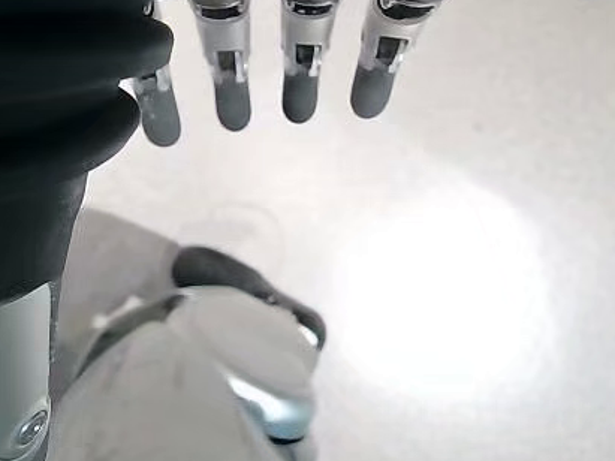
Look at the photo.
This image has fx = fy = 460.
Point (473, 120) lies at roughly 53.5 centimetres from the camera.
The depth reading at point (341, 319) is 53.4 centimetres.
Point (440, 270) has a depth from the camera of 53.8 centimetres.
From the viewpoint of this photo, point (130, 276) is 52.0 centimetres away.
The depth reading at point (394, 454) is 54.3 centimetres.
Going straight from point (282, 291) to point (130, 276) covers 17.4 centimetres.
